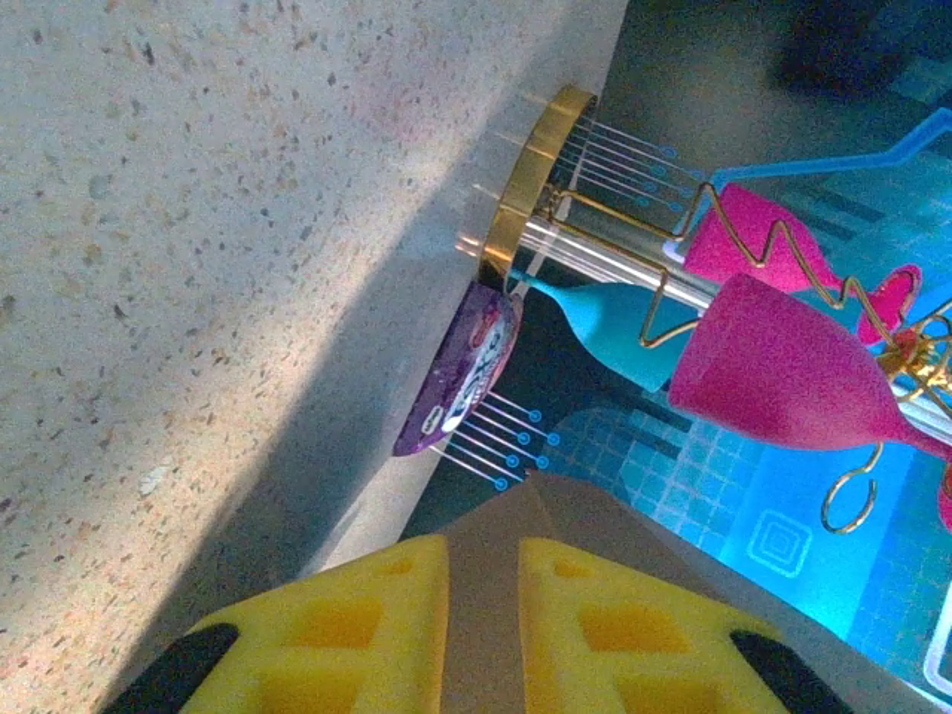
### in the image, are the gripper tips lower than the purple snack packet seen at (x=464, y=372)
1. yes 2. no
1.

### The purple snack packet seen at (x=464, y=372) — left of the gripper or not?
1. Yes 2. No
1.

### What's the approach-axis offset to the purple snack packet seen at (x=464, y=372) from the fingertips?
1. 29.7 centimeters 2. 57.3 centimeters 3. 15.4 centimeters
1.

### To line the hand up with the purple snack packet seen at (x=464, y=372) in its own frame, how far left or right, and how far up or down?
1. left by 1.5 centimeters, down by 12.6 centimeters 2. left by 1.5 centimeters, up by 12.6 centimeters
1.

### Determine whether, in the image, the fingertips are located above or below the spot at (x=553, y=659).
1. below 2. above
2.

